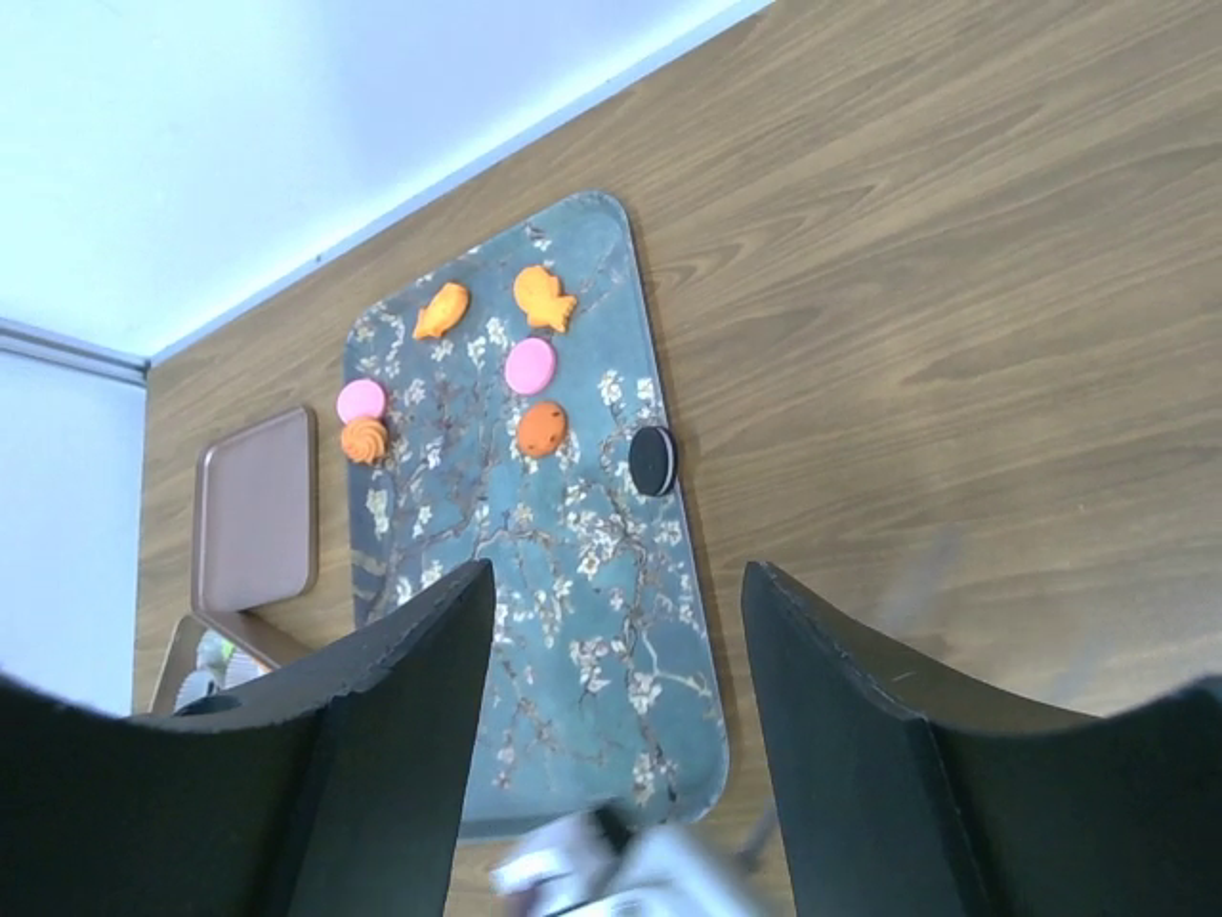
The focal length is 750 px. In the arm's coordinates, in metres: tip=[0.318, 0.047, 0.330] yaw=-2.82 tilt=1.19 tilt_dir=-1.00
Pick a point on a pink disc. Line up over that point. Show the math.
Pink disc: at (529, 365)
Spot straight below the gripper: (918, 603)
Gap right in the image ~ -0.260 m
Gap up in the image ~ 0.185 m
Image right, in the arm's axes = (cos(yaw), sin(yaw)) = (cos(-2.82), sin(-2.82)) = (-0.949, -0.316)
Image up, in the arm's axes = (-sin(yaw), cos(yaw)) = (0.316, -0.949)
Move = gap right * image right + gap up * image up = -0.260 * (-0.949, -0.316) + 0.185 * (0.316, -0.949) = (0.305, -0.093) m
Target = tip + move = (0.318, 0.047) + (0.305, -0.093) = (0.623, -0.046) m
Length of the move = sqrt(0.305**2 + (-0.093)**2) = 0.319 m
Already lined up (within 0.02 m)? 0.319 >= 0.02, so no
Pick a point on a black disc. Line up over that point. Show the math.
Black disc: at (653, 459)
Spot straight below the gripper: (918, 603)
Gap right in the image ~ -0.146 m
Gap up in the image ~ 0.094 m
Image right, in the arm's axes = (cos(yaw), sin(yaw)) = (cos(-2.82), sin(-2.82)) = (-0.949, -0.316)
Image up, in the arm's axes = (-sin(yaw), cos(yaw)) = (0.316, -0.949)
Move = gap right * image right + gap up * image up = -0.146 * (-0.949, -0.316) + 0.094 * (0.316, -0.949) = (0.168, -0.043) m
Target = tip + move = (0.318, 0.047) + (0.168, -0.043) = (0.486, 0.004) m
Length of the move = sqrt(0.168**2 + (-0.043)**2) = 0.173 m
Already lined up (within 0.02 m)? 0.173 >= 0.02, so no
